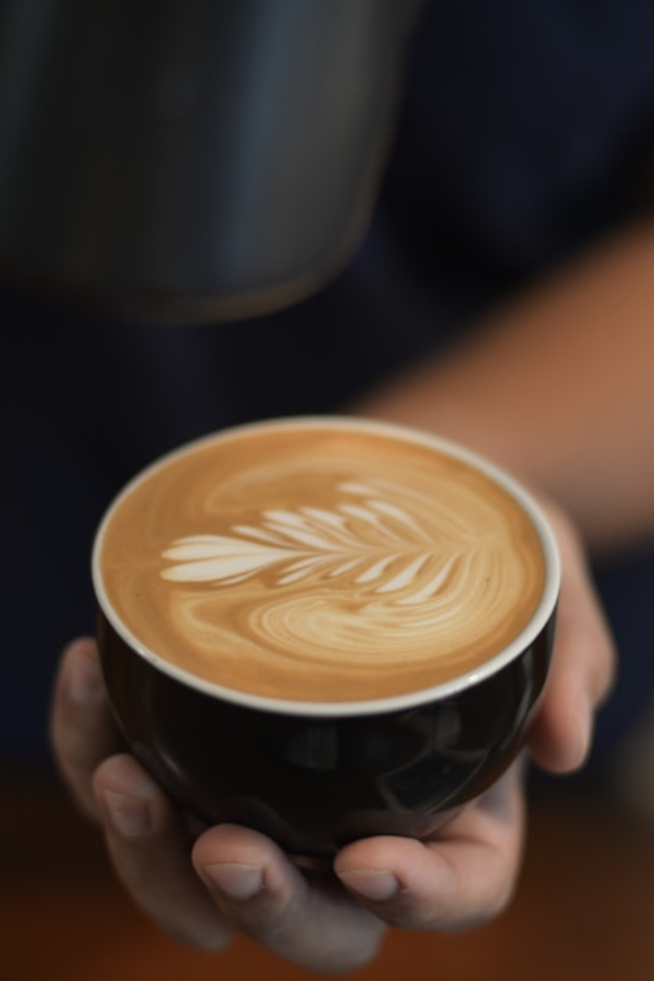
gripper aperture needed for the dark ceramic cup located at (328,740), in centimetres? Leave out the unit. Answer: 9.5
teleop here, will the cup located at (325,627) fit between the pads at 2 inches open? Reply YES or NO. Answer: NO
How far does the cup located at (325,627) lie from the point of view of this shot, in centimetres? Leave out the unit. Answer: 41.3
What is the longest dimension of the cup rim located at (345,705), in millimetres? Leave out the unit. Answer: 104
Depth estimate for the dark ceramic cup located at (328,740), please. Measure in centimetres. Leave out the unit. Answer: 38.6
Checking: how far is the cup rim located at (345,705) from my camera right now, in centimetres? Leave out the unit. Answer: 38.3
